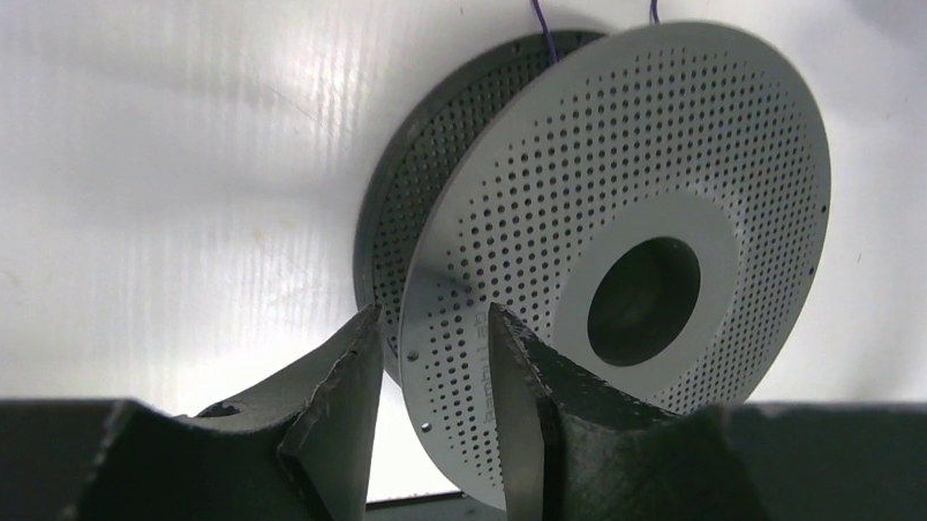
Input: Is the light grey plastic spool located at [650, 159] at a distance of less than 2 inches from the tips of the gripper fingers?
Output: No
